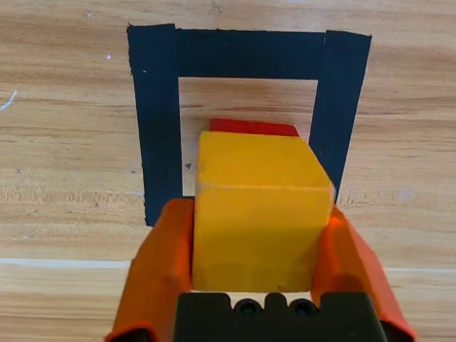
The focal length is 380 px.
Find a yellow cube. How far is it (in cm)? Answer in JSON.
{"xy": [263, 189], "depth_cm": 11.2}
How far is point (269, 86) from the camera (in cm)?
17.1
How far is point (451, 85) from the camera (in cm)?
17.0
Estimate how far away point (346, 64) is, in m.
0.166
